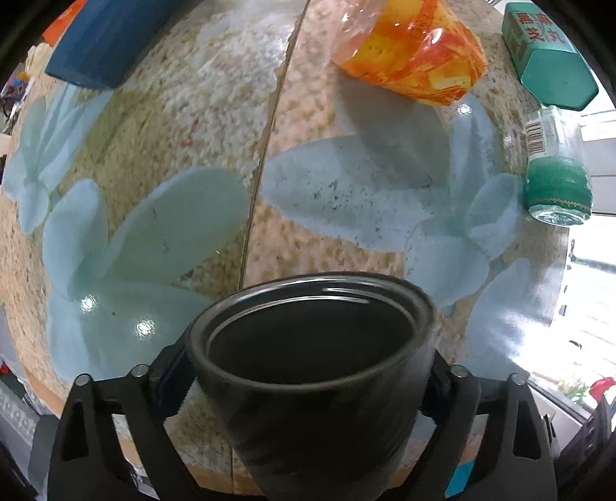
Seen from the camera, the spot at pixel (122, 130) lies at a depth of 9 cm.
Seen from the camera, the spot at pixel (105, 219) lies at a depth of 10 cm.
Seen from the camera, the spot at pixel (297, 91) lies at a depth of 10 cm.
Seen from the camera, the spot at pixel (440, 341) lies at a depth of 13 cm.
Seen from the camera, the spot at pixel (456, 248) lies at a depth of 12 cm.
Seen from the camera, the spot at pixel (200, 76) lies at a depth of 9 cm.
